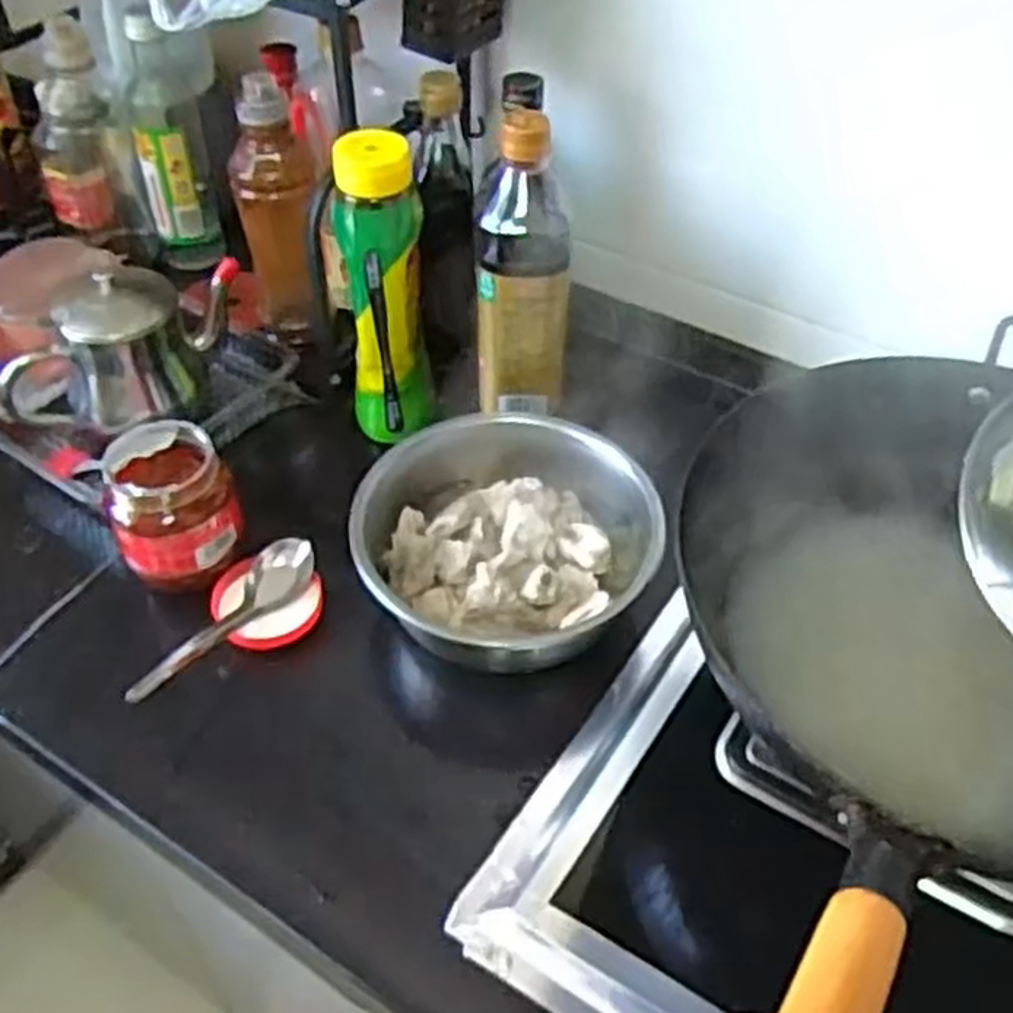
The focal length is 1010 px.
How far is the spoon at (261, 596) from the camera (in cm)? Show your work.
Opposite edges: (138, 702), (303, 539)
Real span across the line of sight ≈ 15.5 cm
Span in pixels = √((303 - 138)² + (702 - 539)²) = 232 px
Depth = focal length × real span / span in pixels = 1010 × 15.5 / 232 = 67.5 cm
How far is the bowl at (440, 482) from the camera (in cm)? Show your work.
Opposite edges: (348, 543), (666, 543)
Real span across the line of sight ≈ 22.0 cm
Span in pixels = 666 - 348 = 318 px
Depth = focal length × real span / span in pixels = 1010 × 22.0 / 318 = 69.9 cm
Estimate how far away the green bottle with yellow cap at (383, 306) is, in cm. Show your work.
Opposite edges: (371, 128), (391, 444)
Real span across the line of sight ≈ 23.9 cm
Span in pixels = √((391 - 371)² + (444 - 128)²) = 317 px
Depth = focal length × real span / span in pixels = 1010 × 23.9 / 317 = 76.1 cm
